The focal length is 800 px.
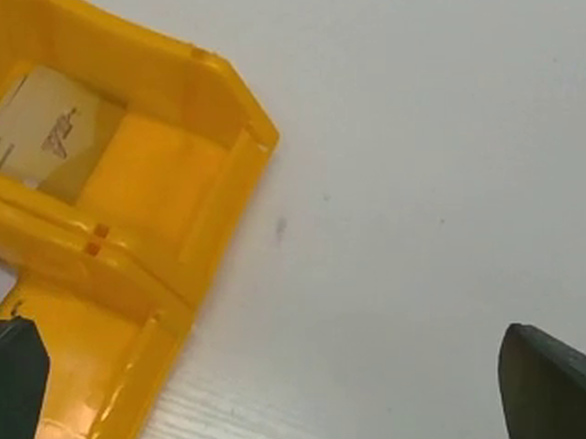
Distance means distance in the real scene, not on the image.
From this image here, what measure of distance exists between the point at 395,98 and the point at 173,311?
21.7 centimetres

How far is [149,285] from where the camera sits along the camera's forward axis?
398 mm

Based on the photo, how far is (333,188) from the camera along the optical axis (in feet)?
1.642

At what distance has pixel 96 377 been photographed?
433mm

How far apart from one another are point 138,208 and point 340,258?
124 mm

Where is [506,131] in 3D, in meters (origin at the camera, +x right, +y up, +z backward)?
(0.143, 0.059, -0.537)

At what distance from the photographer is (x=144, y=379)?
0.402 m

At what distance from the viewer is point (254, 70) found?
522mm

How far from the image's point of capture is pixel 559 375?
0.372ft

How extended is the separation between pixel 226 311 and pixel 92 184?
11.0 cm

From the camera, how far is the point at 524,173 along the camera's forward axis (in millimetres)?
527

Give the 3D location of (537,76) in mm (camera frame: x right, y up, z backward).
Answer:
(170, 99, -556)

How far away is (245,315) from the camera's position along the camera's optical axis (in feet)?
1.516

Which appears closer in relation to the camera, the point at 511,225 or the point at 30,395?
the point at 30,395

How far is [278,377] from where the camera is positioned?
45.2cm

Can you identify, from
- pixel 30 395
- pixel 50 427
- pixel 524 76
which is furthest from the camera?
pixel 524 76

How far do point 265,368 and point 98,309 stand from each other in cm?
10.0

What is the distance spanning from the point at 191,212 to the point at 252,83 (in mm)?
99

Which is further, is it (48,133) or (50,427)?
(48,133)

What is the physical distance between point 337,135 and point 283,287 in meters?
0.109

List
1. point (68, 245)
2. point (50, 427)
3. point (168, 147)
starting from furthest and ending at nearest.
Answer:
point (168, 147)
point (50, 427)
point (68, 245)

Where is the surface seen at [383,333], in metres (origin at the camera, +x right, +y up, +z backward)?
(0.053, -0.068, -0.472)

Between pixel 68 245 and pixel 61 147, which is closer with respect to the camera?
pixel 68 245
